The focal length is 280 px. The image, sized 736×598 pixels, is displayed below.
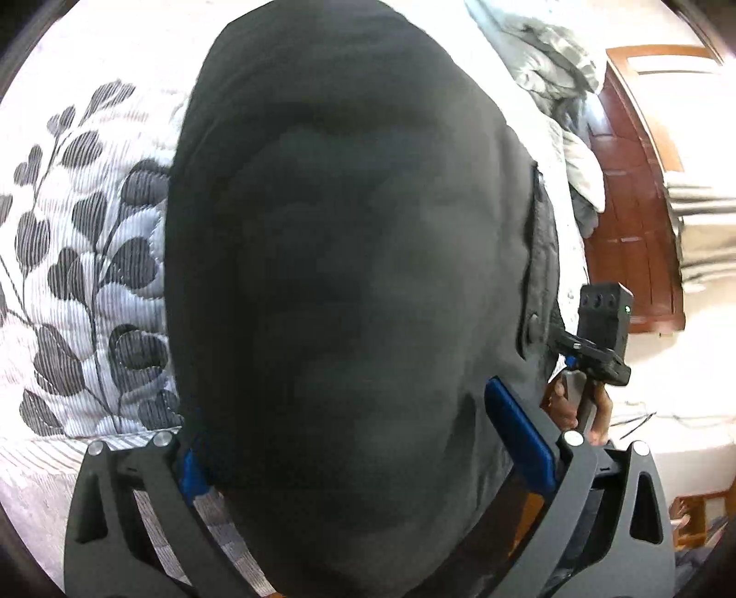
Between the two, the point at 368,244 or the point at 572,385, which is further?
the point at 572,385

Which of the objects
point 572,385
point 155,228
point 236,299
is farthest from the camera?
point 572,385

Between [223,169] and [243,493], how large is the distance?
9.3cm

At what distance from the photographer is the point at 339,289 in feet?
0.218

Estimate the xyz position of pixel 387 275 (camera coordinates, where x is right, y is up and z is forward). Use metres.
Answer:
(0.004, 0.007, 0.070)

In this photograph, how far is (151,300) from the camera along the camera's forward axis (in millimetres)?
83

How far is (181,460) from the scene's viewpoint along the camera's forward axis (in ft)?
0.196

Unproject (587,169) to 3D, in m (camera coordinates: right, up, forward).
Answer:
(0.821, 0.503, 0.742)

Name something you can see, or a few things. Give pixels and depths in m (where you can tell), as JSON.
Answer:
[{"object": "waistband button", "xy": [534, 319], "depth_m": 0.145}, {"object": "brown wooden door", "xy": [630, 216]}, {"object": "crumpled grey blanket", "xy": [548, 65]}, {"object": "bed", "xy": [83, 239]}]

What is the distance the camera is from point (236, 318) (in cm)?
6.4

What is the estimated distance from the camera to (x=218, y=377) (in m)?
0.064

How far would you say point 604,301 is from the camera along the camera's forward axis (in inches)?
9.66

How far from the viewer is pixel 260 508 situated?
6.5 centimetres

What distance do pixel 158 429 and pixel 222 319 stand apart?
6.9 centimetres

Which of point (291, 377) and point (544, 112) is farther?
point (544, 112)

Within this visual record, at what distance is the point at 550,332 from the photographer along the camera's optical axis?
210 millimetres

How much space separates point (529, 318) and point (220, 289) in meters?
0.149

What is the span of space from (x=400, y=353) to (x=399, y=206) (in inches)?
1.50
